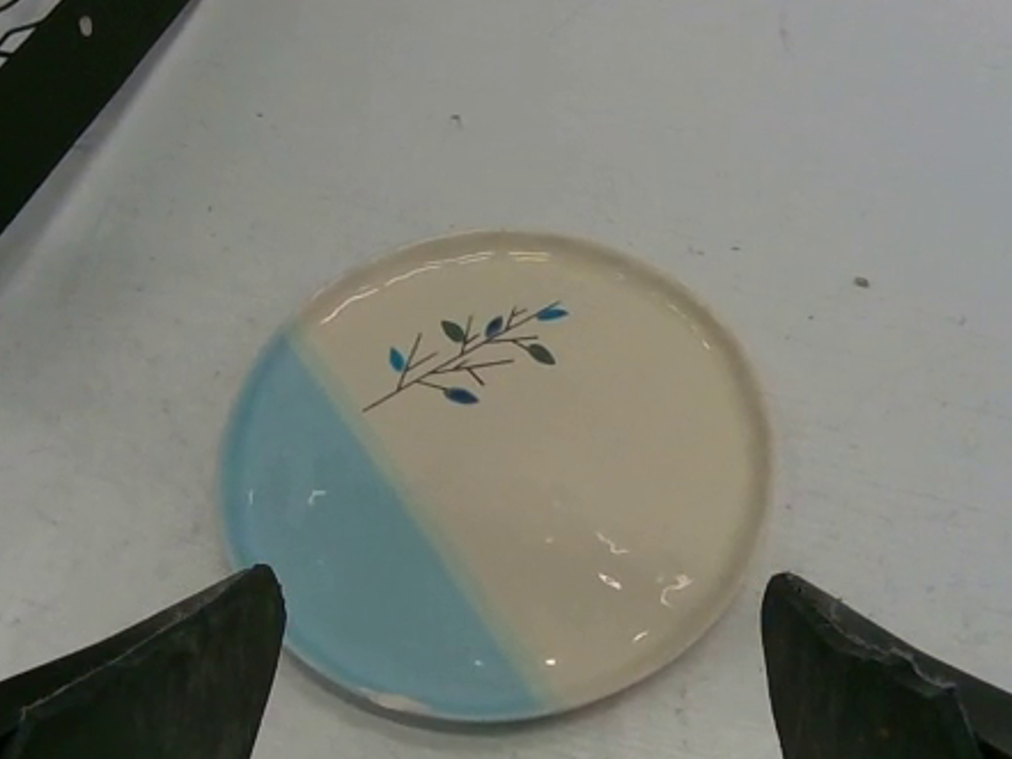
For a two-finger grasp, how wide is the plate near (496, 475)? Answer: 204 millimetres
